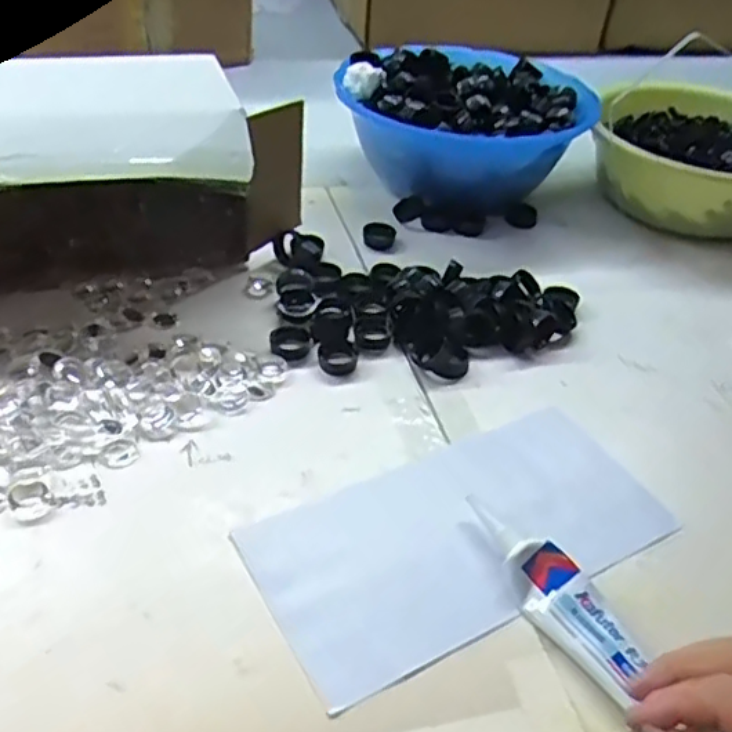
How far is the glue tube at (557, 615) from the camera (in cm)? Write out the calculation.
Edge pixels: (470, 495), (632, 704)
Physical size ~ 13.6 cm
Apparent size = sqrt((632 - 470)**2 + (704 - 495)**2) = 264 px
Focal length ~ 770 px
Depth = focal length * physical size / apparent size = 770 * 13.6 / 264 = 39.7 cm
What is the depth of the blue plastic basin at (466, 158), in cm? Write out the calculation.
Edge pixels: (332, 78), (599, 118)
Physical size ~ 26.7 cm
Apparent size = sqrt((599 - 332)**2 + (118 - 78)**2) = 270 px
Depth = focal length * physical size / apparent size = 770 * 26.7 / 270 = 76.1 cm
